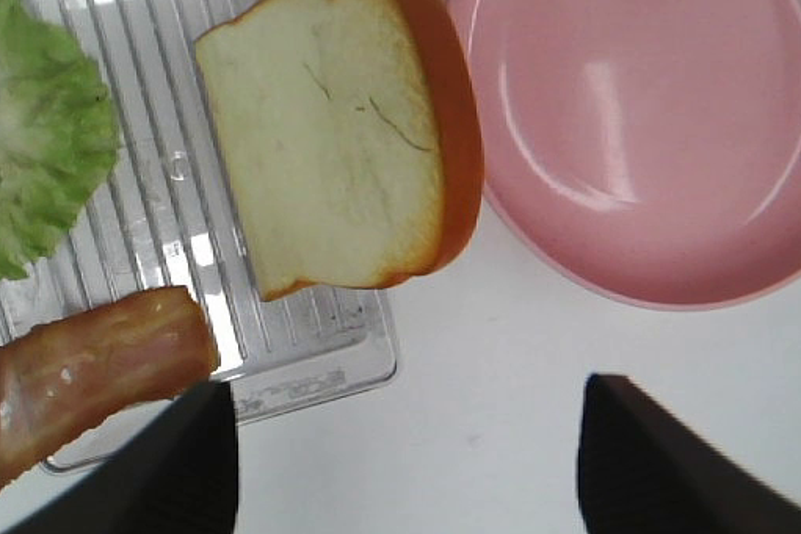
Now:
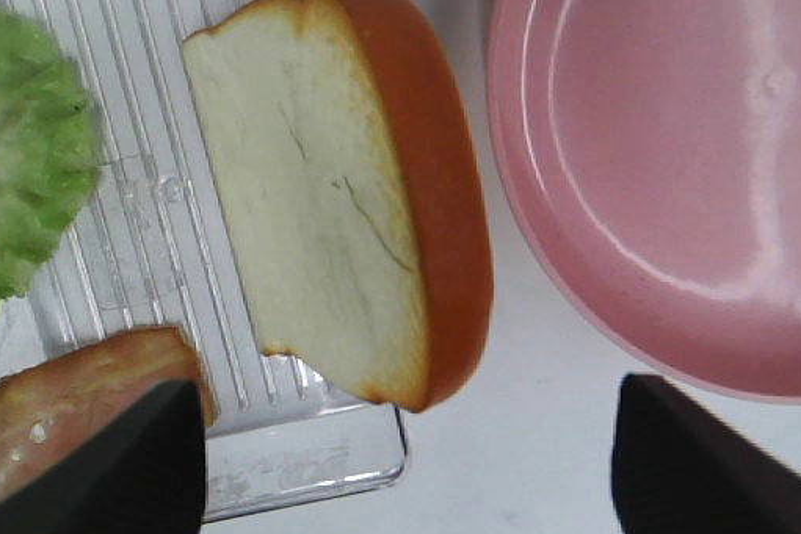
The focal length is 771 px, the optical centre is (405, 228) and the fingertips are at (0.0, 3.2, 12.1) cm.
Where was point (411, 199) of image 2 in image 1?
[432, 96]
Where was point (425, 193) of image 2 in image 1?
[441, 92]
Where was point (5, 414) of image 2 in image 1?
[42, 354]
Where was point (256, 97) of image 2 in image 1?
[279, 63]
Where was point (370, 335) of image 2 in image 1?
[388, 223]
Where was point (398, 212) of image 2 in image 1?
[420, 108]
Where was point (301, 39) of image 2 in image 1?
[333, 3]
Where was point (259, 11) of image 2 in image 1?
out of view
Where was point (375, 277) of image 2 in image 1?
[396, 171]
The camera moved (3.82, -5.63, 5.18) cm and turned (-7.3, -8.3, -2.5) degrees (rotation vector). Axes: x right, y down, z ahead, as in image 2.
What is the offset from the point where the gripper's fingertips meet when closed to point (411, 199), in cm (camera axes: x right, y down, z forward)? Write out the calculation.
Same point in image 1: (432, 96)
Lens distortion: small
Without the rotation = (432, 96) rotated by (7.3, 8.3, 2.5) degrees = (556, -7)
Parallax in y = -7 - 199 = -206 px
Pixels from centre = -7 - 228 = -235 px
Depth = (focal length * move down - pixels from centre * move ahead) / parallax = (771 * (-5.63) - (-235) * 5.18) / (-206) = (-4340.73 - (-1217.3)) / (-206) = -3123.43 / (-206) = 15.2 cm
Right of the camera = (x - centre x) * depth / focal length = (411 - 405) * 15.2 / 771 = 0.1 cm
Down from the camera = (y - centre y) * depth / focal length = (199 - 228) * 15.2 / 771 = -0.6 cm
From the fingertips = (right, down, depth) - fingertips = (0.1, -0.6, 15.2) - (0.0, 3.2, 12.1) = (0.1, -3.8, 3.1) cm
Is that point where the fingertips would close? no
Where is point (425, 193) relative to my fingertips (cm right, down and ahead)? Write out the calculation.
Same point in image 1: (441, 92)
Lens distortion: small
Without the rotation = (441, 92) rotated by (7.3, 8.3, 2.5) degrees = (566, -12)
Parallax in y = -12 - 193 = -205 px
Pixels from centre = -12 - 228 = -240 px
Depth = (focal length * move down - pixels from centre * move ahead) / parallax = (771 * (-5.63) - (-240) * 5.18) / (-205) = (-4340.73 - (-1243.2)) / (-205) = -3097.53 / (-205) = 15.1 cm
Right of the camera = (x - centre x) * depth / focal length = (425 - 405) * 15.1 / 771 = 0.4 cm
Down from the camera = (y - centre y) * depth / focal length = (193 - 228) * 15.1 / 771 = -0.7 cm
From the fingertips = (right, down, depth) - fingertips = (0.4, -0.7, 15.1) - (0.0, 3.2, 12.1) = (0.4, -3.9, 3.0) cm
Is that point where the fingertips would close? no
